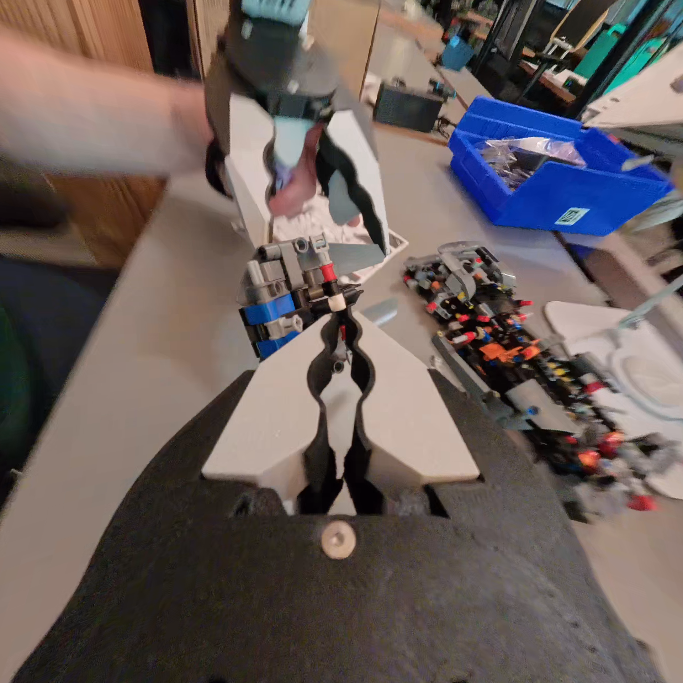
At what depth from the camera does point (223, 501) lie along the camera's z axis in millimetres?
59

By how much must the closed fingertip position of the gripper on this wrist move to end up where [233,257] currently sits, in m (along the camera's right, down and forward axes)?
(-0.111, -0.072, 0.141)

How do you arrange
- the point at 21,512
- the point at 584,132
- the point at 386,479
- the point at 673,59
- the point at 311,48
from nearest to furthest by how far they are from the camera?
1. the point at 386,479
2. the point at 21,512
3. the point at 311,48
4. the point at 673,59
5. the point at 584,132

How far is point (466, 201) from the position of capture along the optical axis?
0.482 meters

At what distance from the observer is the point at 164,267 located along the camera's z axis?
0.871 feet

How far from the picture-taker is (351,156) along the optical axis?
19.1 cm

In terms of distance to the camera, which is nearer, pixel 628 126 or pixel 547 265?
pixel 628 126

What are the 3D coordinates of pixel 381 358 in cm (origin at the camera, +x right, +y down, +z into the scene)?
(1.4, 0.6, 9.9)

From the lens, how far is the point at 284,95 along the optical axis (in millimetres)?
182

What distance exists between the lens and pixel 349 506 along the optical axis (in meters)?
0.192

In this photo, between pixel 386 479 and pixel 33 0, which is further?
pixel 33 0

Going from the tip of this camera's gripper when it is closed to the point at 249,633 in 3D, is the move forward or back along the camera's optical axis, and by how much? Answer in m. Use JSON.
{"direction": "back", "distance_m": 0.113}

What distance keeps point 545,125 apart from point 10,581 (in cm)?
84.6

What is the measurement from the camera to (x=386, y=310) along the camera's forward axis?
0.635ft

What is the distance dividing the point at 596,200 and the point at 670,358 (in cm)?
25.6

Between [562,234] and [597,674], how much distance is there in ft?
2.039

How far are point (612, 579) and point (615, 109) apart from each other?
0.400 m

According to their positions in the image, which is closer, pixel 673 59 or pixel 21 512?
pixel 21 512

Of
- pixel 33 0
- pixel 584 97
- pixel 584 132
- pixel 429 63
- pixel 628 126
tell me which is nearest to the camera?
pixel 628 126

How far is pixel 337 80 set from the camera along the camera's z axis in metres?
0.196

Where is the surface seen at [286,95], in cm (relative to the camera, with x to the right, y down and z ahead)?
(-3.5, -15.6, 18.2)

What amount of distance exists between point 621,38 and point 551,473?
3.434 ft

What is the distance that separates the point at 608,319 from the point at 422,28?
167.5 centimetres

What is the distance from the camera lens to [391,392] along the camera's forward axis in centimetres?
8.6

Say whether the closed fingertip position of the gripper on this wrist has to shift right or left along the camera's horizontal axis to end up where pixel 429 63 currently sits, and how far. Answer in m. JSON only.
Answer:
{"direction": "right", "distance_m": 0.300}

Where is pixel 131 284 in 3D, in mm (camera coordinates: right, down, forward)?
(-182, -50, 249)

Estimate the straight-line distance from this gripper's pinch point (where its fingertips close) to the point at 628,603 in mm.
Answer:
277
